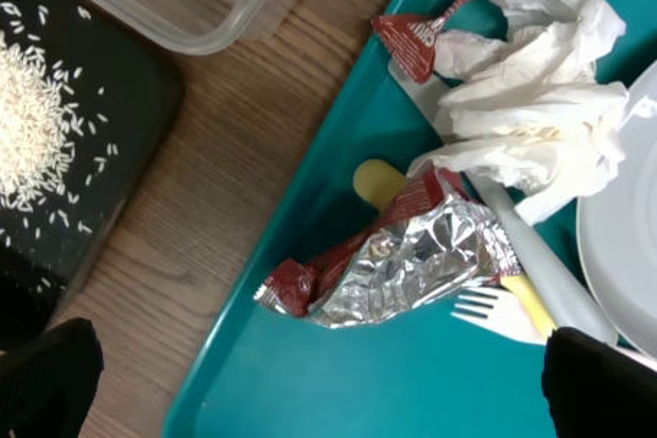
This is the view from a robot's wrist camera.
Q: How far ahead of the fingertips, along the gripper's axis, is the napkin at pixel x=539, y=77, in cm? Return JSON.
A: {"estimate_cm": 11.6}
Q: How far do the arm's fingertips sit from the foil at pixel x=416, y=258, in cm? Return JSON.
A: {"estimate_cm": 10.4}
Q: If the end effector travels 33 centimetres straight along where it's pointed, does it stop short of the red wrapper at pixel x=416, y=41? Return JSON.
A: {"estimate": false}
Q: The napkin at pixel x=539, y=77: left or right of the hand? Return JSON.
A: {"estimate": "right"}
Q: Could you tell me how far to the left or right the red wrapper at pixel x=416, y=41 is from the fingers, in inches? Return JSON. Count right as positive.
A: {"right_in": 1.6}
